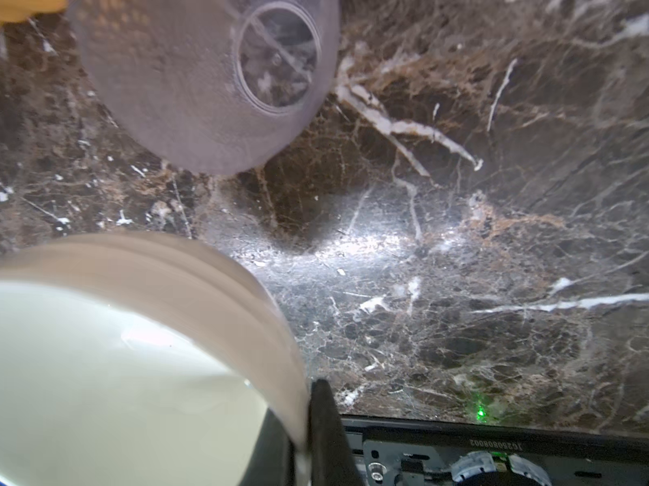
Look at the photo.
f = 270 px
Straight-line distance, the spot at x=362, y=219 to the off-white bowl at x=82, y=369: 149 mm.
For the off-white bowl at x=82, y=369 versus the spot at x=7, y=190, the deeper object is the spot at x=7, y=190.
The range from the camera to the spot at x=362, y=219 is 164 mm.
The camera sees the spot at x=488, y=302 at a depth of 175 mm.
